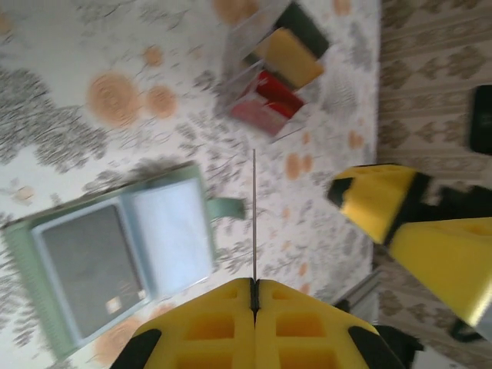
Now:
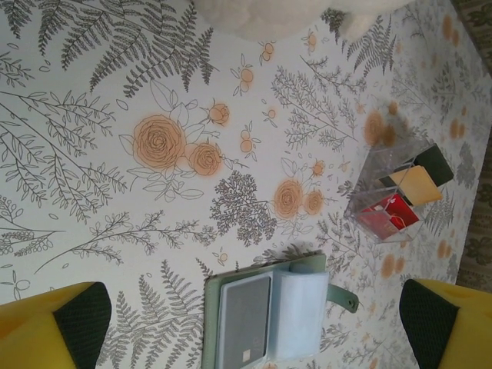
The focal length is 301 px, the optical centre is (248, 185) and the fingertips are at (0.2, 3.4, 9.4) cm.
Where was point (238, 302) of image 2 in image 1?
[70, 245]
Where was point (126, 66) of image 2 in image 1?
out of view
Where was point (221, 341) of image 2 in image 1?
[60, 299]
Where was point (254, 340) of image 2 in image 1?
[119, 285]
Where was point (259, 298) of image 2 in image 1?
[106, 233]
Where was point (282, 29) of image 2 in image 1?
out of view
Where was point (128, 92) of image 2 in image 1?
out of view
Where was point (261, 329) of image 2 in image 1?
[126, 269]
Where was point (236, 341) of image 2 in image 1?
[88, 293]
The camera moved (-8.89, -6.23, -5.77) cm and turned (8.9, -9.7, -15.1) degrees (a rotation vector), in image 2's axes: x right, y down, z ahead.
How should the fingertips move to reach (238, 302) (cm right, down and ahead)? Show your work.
Same point in image 1: (70, 245)
Lens distortion: small
Without the rotation = (70, 245) rotated by (-8.9, 9.7, 15.1) degrees = (114, 247)
Shift in x = 114 - 238 = -124 px
Pixels from centre = 114 - 248 = -134 px
Depth = (focal length · move right - pixels from centre · move ahead) / shift = (301 · (-8.89) - (-134) · (-5.77)) / (-124) = (-2675.89 - 773.18) / (-124) = -3449.07 / (-124) = 27.8 cm
Right of the camera = (x - centre x) · depth / focal length = (238 - 248) · 27.8 / 301 = -0.9 cm
Down from the camera = (y - centre y) · depth / focal length = (302 - 185) · 27.8 / 301 = 10.8 cm
Offset = (right, down, depth) - fingertips = (-0.9, 10.8, 27.8) - (0.2, 3.4, 9.4) = (-1.1, 7.4, 18.4) cm
Between the fingers? no
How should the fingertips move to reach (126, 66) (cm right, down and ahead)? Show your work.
Same point in image 1: out of view, so can't triangulate
Estimated depth ≈ 20.1 cm
Right of the camera ≈ -8.3 cm
Down from the camera ≈ -8.0 cm
Offset = (right, down, depth) - fingertips = (-8.3, -8.0, 20.1) - (0.2, 3.4, 9.4) = (-8.5, -11.4, 10.7) cm
Between the fingers? no
